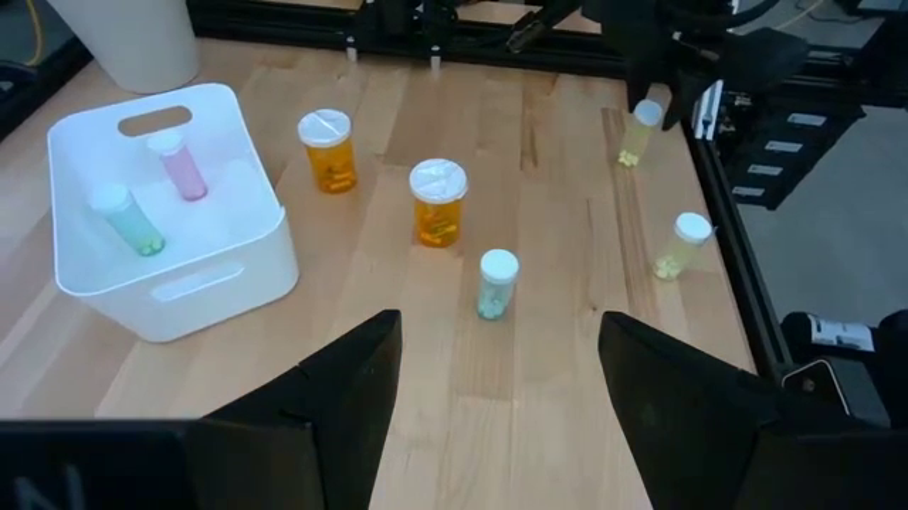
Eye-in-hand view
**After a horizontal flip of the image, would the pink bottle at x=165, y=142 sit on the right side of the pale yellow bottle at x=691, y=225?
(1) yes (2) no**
1

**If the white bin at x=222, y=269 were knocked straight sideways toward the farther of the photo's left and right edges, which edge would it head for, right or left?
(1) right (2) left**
1

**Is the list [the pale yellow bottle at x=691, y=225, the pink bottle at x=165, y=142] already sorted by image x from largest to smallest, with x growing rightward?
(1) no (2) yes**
2

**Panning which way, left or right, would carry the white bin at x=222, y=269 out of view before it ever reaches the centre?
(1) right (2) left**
1

